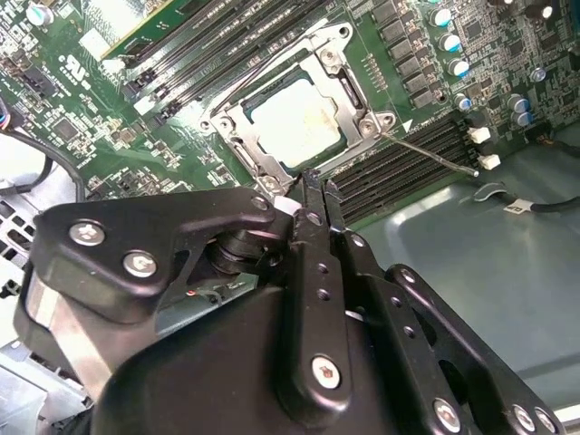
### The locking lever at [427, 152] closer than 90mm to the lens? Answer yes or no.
no

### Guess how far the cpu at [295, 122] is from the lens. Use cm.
20.7cm

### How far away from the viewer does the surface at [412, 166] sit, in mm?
229mm

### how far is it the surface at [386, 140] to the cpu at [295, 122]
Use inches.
2.3in

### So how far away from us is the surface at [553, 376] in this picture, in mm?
133mm

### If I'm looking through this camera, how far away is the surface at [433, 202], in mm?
241mm

